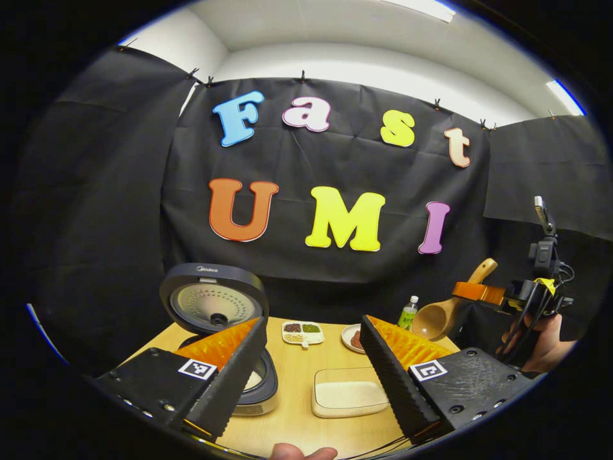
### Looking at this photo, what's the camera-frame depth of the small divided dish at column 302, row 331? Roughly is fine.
64 centimeters.

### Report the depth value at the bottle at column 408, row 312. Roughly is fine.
60 centimeters.

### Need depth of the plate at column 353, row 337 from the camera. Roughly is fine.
61 centimeters.

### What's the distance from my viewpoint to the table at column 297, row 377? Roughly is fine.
40 centimeters.

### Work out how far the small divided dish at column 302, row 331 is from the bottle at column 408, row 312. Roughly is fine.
39 centimeters.

